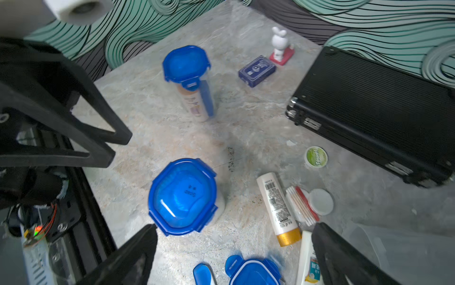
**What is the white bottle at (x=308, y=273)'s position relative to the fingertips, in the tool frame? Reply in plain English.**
13.1 centimetres to the right, 22.6 centimetres down and 9.0 centimetres forward to reach the white bottle at (x=308, y=273).

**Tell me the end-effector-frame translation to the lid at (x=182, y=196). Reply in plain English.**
The fingertips will meet the lid at (x=182, y=196) after a gripper-frame move of 6.2 centimetres to the left, 5.8 centimetres down and 8.6 centimetres forward.

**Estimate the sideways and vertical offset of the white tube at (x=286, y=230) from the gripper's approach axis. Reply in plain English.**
The alignment correction needed for the white tube at (x=286, y=230) in the gripper frame is 9.6 centimetres to the right and 17.2 centimetres down.

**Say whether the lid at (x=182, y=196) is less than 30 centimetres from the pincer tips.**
yes

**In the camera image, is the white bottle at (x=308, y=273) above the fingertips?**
No.

